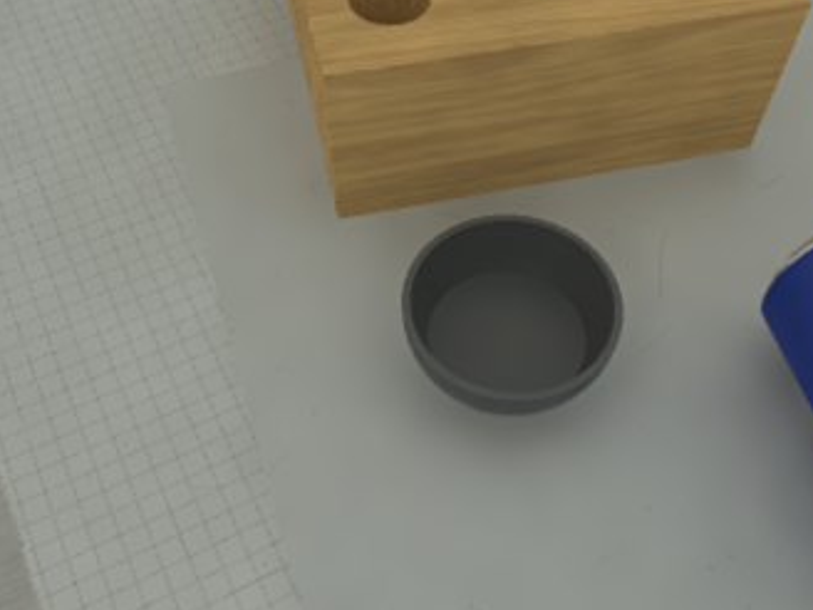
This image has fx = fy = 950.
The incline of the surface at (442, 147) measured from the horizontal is 90°.
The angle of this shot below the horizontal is 57°.
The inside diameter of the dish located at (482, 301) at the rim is 3 inches.
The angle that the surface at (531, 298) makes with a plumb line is 90°.
